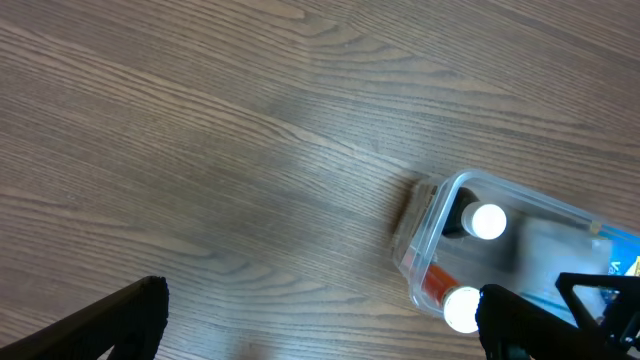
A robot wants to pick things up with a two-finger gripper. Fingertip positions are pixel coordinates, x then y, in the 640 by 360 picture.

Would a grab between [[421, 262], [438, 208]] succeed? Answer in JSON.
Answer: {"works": false, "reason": "slips"}

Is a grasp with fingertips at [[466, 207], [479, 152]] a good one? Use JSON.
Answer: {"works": false, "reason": "finger_hits_object"}

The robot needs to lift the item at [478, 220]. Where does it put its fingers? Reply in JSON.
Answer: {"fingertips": [[460, 242], [477, 188]]}

